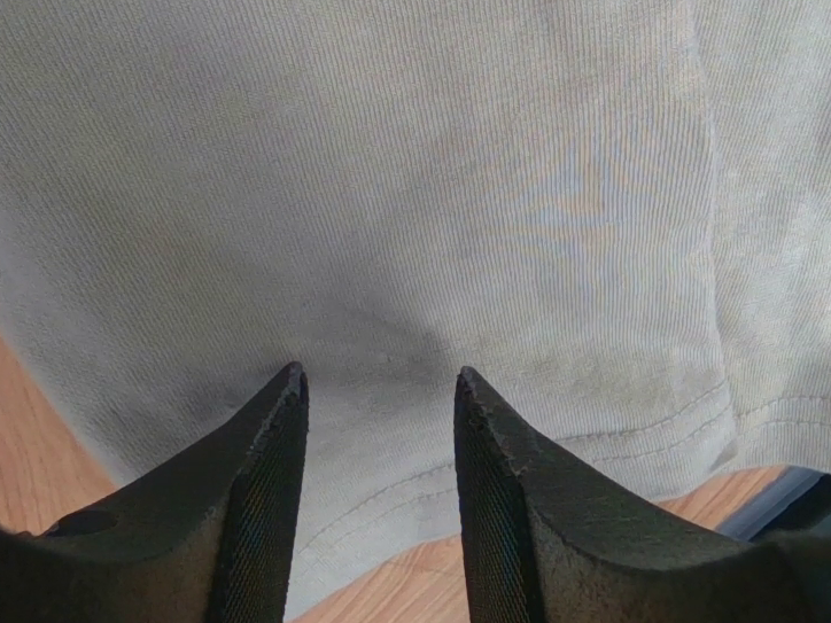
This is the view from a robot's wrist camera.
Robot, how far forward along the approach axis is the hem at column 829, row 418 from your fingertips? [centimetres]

1.5 centimetres

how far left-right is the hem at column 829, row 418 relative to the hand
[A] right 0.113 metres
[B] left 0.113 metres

A

